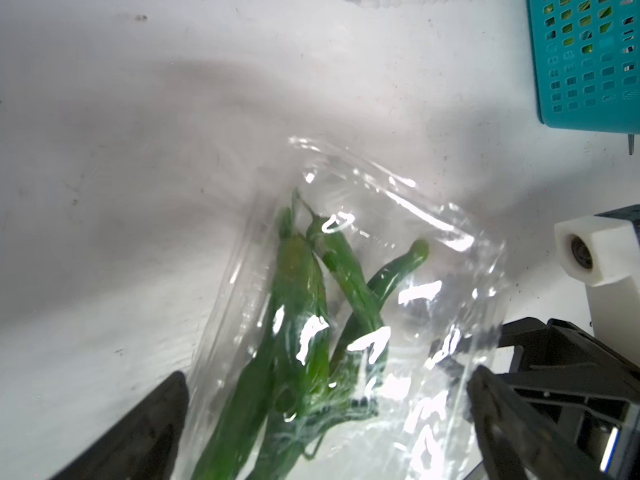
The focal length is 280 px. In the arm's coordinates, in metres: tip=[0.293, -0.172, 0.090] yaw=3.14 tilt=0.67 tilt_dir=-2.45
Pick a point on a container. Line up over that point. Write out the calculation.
Container: pixel (630, 39)
Spot straight below the gripper: (256, 313)
Offset right in the picture ≈ 0.268 m
Offset up in the picture ≈ 0.174 m
Picture right, in the arm's axes = (cos(yaw), sin(yaw)) = (cos(3.14), sin(3.14)) = (-1.000, 0.002)
Picture up, in the arm's axes = (-sin(yaw), cos(yaw)) = (-0.002, -1.000)
Move = offset right × picture right + offset up × picture up = 0.268 × (-1.000, 0.002) + 0.174 × (-0.002, -1.000) = (-0.268, -0.173) m
Target = tip + move = (0.293, -0.172) + (-0.268, -0.173) = (0.025, -0.345) m
Length of the move = √((-0.268)² + (-0.173)²) = 0.319 m
Lined up before the move (within 0.02 m)? 0.319 ≥ 0.02, so no
